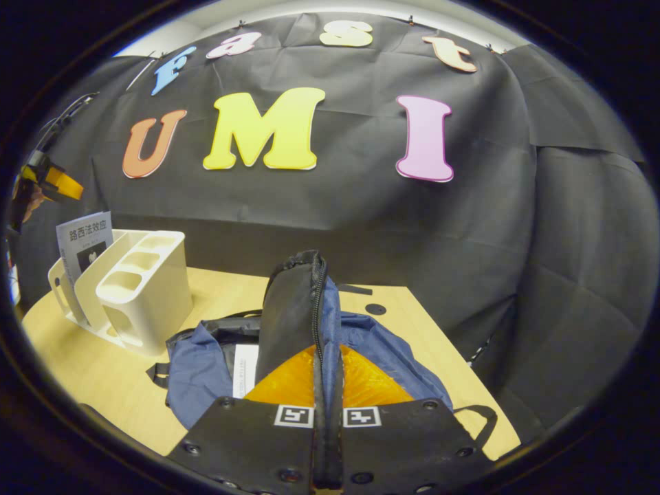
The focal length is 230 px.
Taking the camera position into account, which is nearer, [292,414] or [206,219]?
[292,414]

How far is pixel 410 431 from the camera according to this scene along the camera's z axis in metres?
0.046

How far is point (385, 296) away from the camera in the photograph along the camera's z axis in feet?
2.030

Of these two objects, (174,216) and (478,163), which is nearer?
(478,163)

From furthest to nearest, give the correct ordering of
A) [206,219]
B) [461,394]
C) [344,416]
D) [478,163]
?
[206,219] → [478,163] → [461,394] → [344,416]

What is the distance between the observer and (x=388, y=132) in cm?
53.2

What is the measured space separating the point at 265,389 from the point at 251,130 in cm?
70.3

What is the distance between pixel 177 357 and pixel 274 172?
555 millimetres

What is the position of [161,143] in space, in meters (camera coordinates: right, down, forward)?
(-0.583, -0.440, 0.549)

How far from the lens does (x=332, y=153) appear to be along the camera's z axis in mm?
565

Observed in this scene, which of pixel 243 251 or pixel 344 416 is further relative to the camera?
pixel 243 251

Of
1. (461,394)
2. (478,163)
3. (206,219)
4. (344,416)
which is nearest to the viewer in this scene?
(344,416)

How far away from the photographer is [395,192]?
0.572 metres

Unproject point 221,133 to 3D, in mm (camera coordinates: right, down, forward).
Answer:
(-330, -413, 566)

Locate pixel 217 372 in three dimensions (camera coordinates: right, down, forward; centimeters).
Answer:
(-16.9, 20.6, 25.7)

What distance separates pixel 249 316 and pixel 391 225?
0.440 m

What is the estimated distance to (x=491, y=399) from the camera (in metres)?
0.226

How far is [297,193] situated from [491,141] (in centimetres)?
62.1

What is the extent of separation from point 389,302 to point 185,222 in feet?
2.283

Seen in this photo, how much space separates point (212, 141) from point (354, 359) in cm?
75.1

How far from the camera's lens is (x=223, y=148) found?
580 mm

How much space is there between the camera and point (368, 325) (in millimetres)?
389

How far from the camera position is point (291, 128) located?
556 mm
